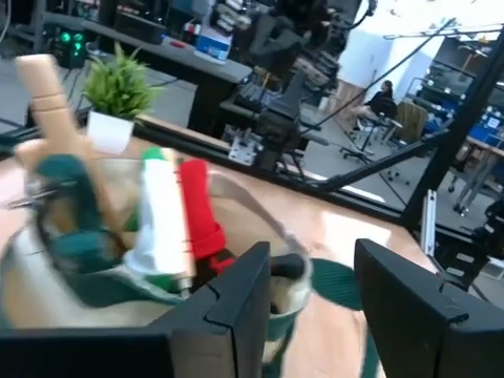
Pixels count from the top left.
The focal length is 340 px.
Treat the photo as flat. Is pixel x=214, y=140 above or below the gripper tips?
Above
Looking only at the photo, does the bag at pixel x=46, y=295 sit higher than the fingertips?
No
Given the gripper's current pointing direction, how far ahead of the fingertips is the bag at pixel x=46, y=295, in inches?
1.6 inches
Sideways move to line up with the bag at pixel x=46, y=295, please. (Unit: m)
Left by 0.124 metres
